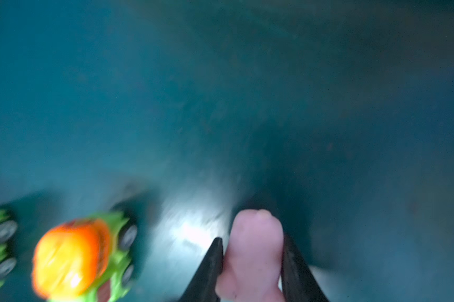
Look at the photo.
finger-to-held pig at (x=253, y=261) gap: 2 cm.
